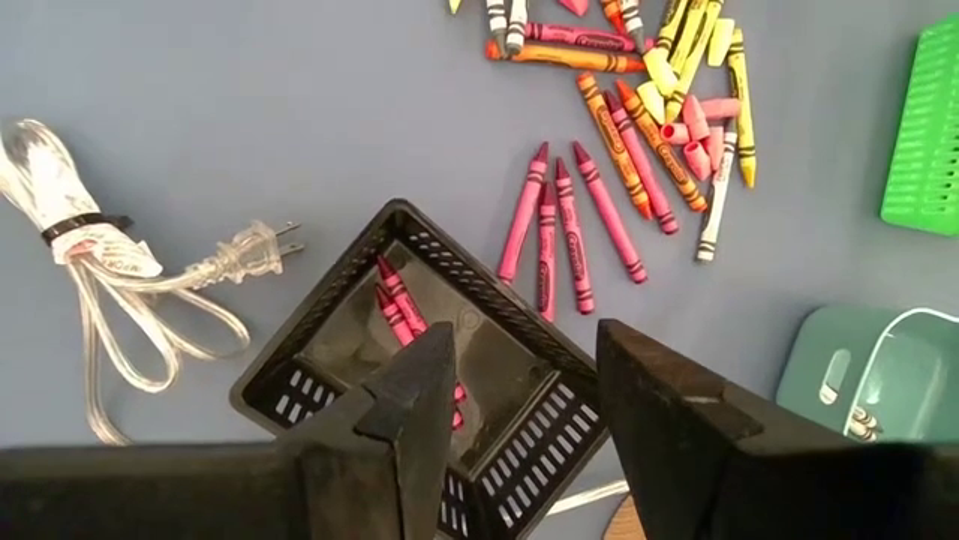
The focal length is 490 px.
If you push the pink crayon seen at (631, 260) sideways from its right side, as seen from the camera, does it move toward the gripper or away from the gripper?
toward the gripper
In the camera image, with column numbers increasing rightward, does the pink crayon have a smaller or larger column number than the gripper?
larger
